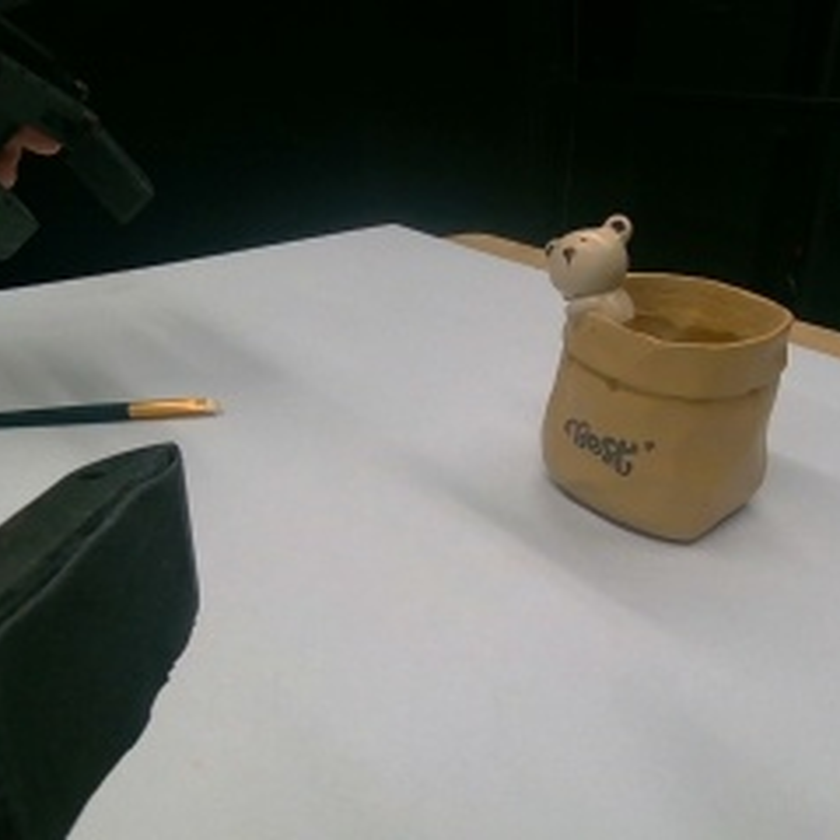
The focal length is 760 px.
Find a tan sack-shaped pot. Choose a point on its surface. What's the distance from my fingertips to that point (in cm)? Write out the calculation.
Where the fingertips would meet: pixel (537, 478), depth ≈ 11.2 cm
Tan sack-shaped pot: pixel (666, 411), depth ≈ 25.0 cm
Ahead = object depth − fingertip depth = 25.0 − 11.2 = 13.8 cm
Right of the fingertips ≈ 5.4 cm
Down from the fingertips ≈ -1.2 cm
Straight-line distance = √(ahead² + right² + down²) = √(13.8² + 5.4² + (-1.2)²) = 14.9 cm
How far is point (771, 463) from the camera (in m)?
0.326
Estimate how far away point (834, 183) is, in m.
1.517
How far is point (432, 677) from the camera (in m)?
0.216
